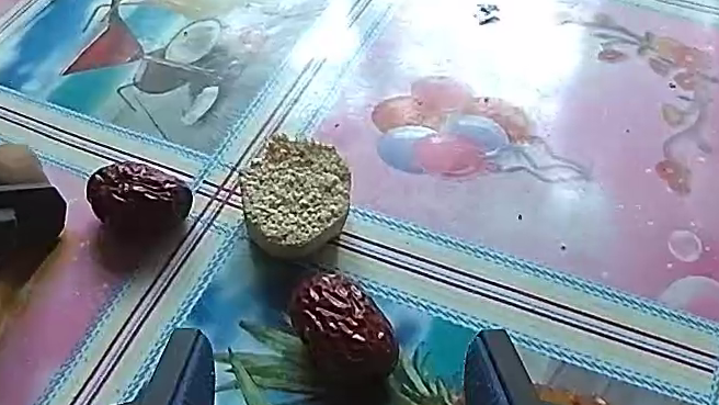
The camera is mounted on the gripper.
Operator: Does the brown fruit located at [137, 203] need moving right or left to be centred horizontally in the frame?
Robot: right
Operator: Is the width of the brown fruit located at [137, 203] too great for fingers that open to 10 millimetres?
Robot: yes
